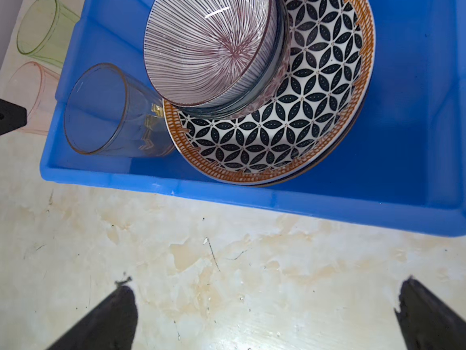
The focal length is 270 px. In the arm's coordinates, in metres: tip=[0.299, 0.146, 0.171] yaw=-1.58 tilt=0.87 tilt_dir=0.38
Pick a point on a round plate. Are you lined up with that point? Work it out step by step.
Round plate: pixel (268, 146)
Going straight down, the gripper lands at: (340, 260)
Offset right in the image ≈ -0.049 m
Offset up in the image ≈ 0.091 m
Image right, in the arm's axes = (cos(yaw), sin(yaw)) = (cos(-1.58), sin(-1.58)) = (-0.009, -1.000)
Image up, in the arm's axes = (-sin(yaw), cos(yaw)) = (1.000, -0.009)
Move = offset right × image right + offset up × image up = -0.049 × (-0.009, -1.000) + 0.091 × (1.000, -0.009) = (0.091, 0.048) m
New position = tip + move = (0.299, 0.146) + (0.091, 0.048) = (0.390, 0.194) m
Length of the move = √(0.091² + 0.048²) = 0.103 m
Lined up (within 0.02 m)? 0.103 ≥ 0.02, so no
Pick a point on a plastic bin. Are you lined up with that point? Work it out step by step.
Plastic bin: pixel (406, 174)
Going straight down, the gripper lands at: (340, 260)
Offset right in the image ≈ 0.059 m
Offset up in the image ≈ 0.063 m
Image right, in the arm's axes = (cos(yaw), sin(yaw)) = (cos(-1.58), sin(-1.58)) = (-0.009, -1.000)
Image up, in the arm's axes = (-sin(yaw), cos(yaw)) = (1.000, -0.009)
Move = offset right × image right + offset up × image up = 0.059 × (-0.009, -1.000) + 0.063 × (1.000, -0.009) = (0.062, -0.060) m
New position = tip + move = (0.299, 0.146) + (0.062, -0.060) = (0.361, 0.086) m
Length of the move = √(0.062² + (-0.060)²) = 0.086 m
Lined up (within 0.02 m)? 0.086 ≥ 0.02, so no
